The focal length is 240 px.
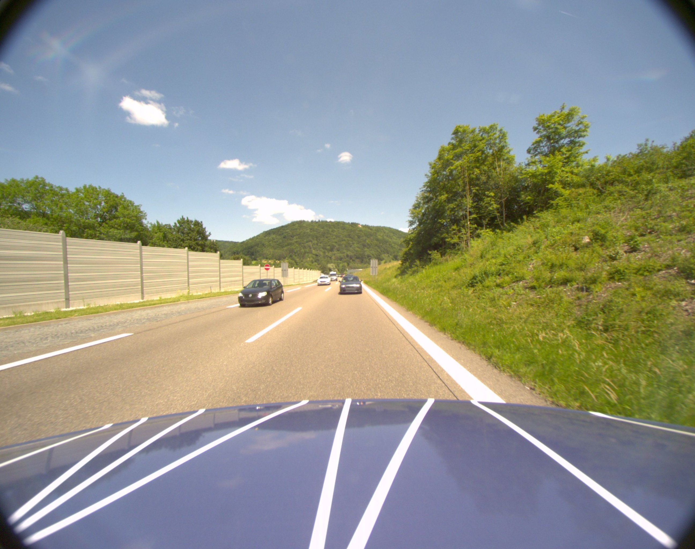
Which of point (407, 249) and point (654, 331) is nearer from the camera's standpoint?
point (654, 331)

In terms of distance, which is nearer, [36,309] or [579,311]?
[579,311]

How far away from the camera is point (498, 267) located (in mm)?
13342

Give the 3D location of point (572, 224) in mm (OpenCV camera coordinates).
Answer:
(13320, -3140, 14561)

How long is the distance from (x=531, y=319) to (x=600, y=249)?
6769 millimetres

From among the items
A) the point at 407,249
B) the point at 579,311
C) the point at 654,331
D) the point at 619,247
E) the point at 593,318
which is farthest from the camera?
the point at 407,249

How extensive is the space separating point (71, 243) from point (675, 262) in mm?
24952

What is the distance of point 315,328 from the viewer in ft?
25.0

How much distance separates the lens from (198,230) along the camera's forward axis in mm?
53999

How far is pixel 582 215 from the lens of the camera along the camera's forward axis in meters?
15.3

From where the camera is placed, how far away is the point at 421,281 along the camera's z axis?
20866 mm

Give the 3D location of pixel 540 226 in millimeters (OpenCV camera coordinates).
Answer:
(13903, -3650, 17725)

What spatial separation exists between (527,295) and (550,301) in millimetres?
2084

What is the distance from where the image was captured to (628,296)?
20.3ft

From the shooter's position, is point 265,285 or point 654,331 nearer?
point 654,331

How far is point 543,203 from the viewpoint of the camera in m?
21.4

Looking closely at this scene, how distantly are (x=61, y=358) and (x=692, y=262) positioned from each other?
15274 mm

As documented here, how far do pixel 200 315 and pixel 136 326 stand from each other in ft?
7.78

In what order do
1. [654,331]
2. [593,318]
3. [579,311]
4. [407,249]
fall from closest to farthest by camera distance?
[654,331] < [593,318] < [579,311] < [407,249]

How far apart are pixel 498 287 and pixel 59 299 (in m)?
22.2

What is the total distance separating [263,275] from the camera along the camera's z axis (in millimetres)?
33452

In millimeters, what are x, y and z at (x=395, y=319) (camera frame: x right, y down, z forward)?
(1705, 1547, 8988)

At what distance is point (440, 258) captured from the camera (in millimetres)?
24311
